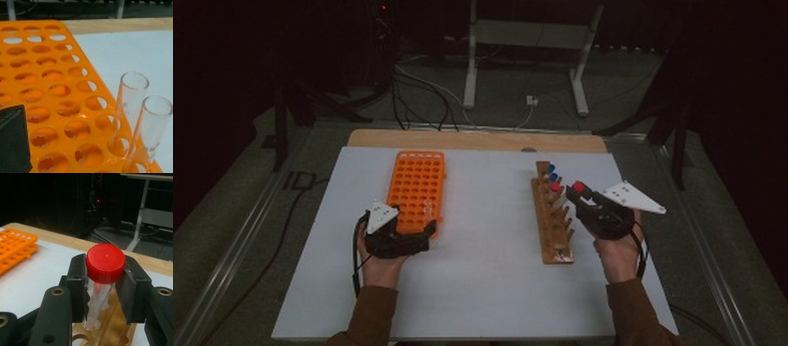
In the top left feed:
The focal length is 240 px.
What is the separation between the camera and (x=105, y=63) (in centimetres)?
33.3

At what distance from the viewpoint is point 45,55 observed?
24.4 centimetres

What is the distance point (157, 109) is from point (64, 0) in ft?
7.259

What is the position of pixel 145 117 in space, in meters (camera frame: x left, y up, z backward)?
(-0.028, -0.015, -0.112)

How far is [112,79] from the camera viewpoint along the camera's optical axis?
0.307 m

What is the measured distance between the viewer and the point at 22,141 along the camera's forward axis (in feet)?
0.282

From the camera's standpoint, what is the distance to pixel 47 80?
216 mm

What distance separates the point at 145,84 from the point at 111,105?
6.9 centimetres

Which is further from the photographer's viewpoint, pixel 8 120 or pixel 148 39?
pixel 148 39

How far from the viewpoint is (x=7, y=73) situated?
217 millimetres

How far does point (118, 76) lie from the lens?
31.2 cm

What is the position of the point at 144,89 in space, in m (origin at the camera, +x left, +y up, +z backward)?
(-0.030, -0.001, -0.123)

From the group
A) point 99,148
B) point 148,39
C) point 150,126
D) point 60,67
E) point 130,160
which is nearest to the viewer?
point 150,126

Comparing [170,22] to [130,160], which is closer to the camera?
[130,160]

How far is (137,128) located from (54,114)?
0.078m

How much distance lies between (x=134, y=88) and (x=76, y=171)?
2.42 inches

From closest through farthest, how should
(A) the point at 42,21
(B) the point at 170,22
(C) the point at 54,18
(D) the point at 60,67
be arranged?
(D) the point at 60,67 → (A) the point at 42,21 → (B) the point at 170,22 → (C) the point at 54,18

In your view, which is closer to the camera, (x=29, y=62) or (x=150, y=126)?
(x=150, y=126)

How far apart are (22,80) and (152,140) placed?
5.34 inches

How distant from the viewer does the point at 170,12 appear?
2321 millimetres

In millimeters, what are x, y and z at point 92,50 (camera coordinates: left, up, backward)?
(-10, 52, -359)

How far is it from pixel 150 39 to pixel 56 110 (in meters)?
0.271

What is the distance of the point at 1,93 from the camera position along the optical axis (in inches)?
7.75
